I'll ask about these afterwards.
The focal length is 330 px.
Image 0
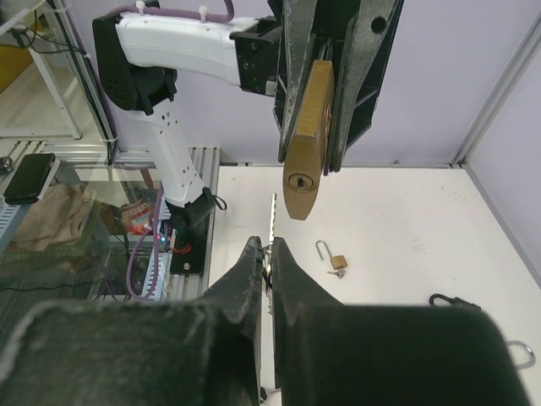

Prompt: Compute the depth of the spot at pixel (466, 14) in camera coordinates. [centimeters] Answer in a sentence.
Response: The camera sees the spot at pixel (466, 14) at a depth of 70.0 cm.

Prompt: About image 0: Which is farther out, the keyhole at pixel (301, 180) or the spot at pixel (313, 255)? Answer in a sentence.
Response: When the keyhole at pixel (301, 180) and the spot at pixel (313, 255) are compared by camera distance, the farther is the spot at pixel (313, 255).

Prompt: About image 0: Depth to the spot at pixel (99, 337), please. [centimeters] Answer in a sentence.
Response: From where the picture was taken, the spot at pixel (99, 337) is about 3.2 cm away.

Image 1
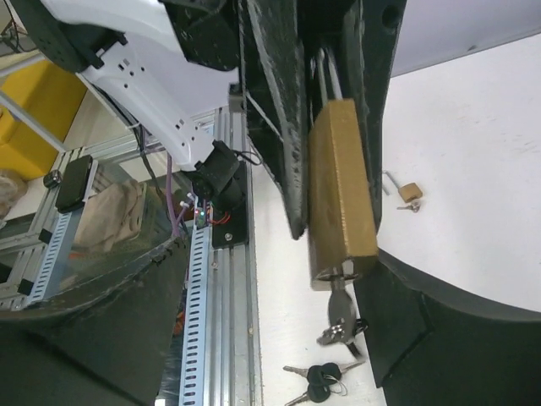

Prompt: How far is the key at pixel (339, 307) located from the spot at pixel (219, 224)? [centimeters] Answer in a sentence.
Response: A straight line from the key at pixel (339, 307) to the spot at pixel (219, 224) would be 52.9 cm long.

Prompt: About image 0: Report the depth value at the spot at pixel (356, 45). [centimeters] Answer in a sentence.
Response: As far as I can tell, the spot at pixel (356, 45) is 17.2 cm from the camera.

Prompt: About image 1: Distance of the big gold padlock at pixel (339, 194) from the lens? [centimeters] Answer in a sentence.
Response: From the lens, the big gold padlock at pixel (339, 194) is about 8.9 cm away.

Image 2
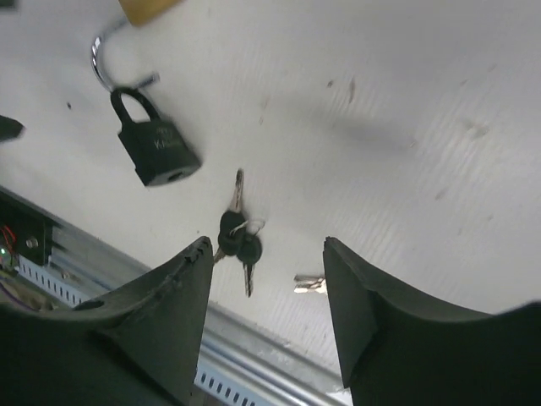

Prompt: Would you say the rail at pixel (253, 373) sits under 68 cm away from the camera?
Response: yes

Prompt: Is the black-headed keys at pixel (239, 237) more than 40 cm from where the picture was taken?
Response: no

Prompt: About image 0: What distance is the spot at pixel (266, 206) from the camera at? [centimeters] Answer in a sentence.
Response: From the lens, the spot at pixel (266, 206) is about 81.0 cm away.

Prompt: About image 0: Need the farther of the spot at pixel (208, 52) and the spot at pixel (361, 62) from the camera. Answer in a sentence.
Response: Comparing how far the spot at pixel (208, 52) and the spot at pixel (361, 62) are from the camera, the farther is the spot at pixel (208, 52).

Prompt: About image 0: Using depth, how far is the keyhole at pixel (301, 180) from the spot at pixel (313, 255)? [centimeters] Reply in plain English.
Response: Straight-line distance, the keyhole at pixel (301, 180) to the spot at pixel (313, 255): 58.4 cm.

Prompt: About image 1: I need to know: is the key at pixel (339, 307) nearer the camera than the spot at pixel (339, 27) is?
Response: yes

